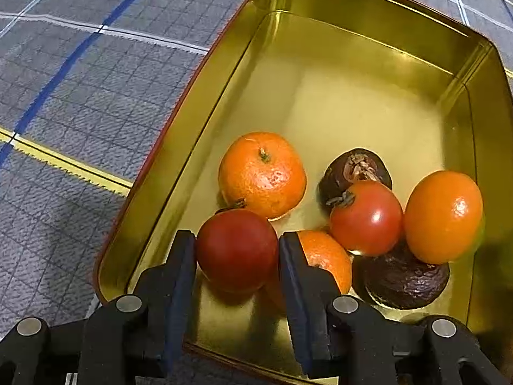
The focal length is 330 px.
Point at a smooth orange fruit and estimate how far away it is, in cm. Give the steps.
Position in the image: (262, 176)
Opposite edges: (221, 160), (305, 187)
Size in the image = √((305 − 221)² + (187 − 160)²) = 88 px
True size ≈ 3.9 cm
Depth = focal length × true size ÷ size in the image = 330 × 3.9 ÷ 88 = 14.6 cm
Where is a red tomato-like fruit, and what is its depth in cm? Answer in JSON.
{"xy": [238, 245], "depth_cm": 11.0}
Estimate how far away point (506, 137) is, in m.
0.152
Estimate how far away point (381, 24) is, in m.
0.221
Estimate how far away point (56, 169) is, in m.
0.171
